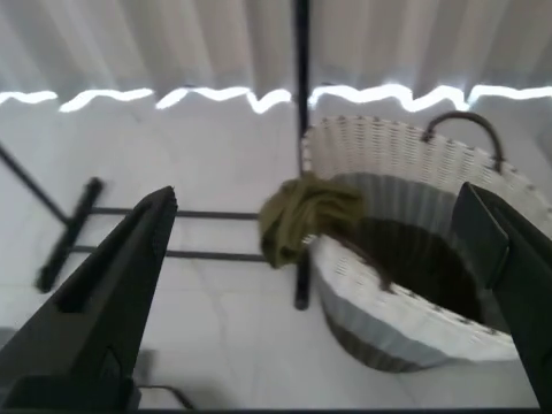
For pixel (224, 90) versus pixel (177, 246), closer to the camera is pixel (177, 246).
Of pixel (368, 174) and pixel (362, 28), the one nearer the lens is pixel (368, 174).
The range from the camera to pixel (497, 170) is 24.3 inches.
The camera is separated from pixel (428, 92) by 54.2 inches.
distance from pixel (186, 222) to pixel (362, 28) is roughly 33.9 inches
Relative to the camera, pixel (186, 222) sits at a depth of 45.3 inches.
